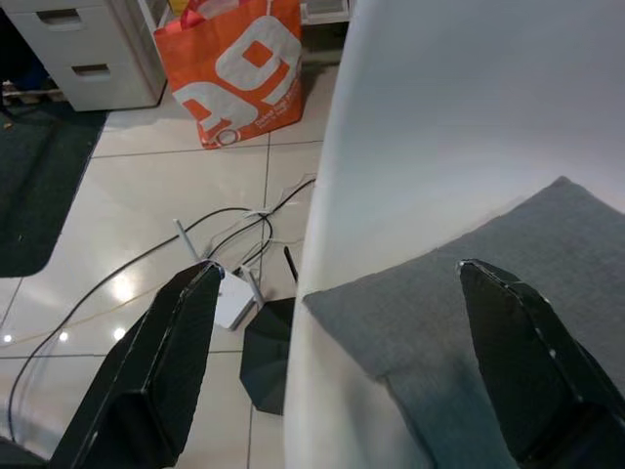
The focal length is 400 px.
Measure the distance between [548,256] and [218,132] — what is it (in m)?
0.870

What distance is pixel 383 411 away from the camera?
0.319 m

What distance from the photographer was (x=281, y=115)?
1.057 meters

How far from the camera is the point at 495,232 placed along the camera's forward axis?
1.219 ft

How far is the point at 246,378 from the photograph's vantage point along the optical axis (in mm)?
741

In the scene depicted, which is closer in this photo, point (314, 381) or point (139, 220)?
point (314, 381)

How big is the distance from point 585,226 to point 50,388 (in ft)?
2.953

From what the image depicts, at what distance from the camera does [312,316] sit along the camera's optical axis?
0.356 meters

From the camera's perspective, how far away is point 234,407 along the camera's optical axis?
2.410ft

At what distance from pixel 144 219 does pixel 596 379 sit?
3.302ft

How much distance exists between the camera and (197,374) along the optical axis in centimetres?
9.3

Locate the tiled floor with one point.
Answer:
(146, 206)

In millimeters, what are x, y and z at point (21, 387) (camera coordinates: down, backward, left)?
(295, -765, 561)

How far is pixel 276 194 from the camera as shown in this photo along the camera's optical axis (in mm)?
971

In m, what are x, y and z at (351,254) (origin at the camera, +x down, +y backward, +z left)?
(0.021, -0.387, -0.033)

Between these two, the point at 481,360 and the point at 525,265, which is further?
the point at 525,265

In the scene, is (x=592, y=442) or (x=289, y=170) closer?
(x=592, y=442)

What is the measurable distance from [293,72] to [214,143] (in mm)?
274
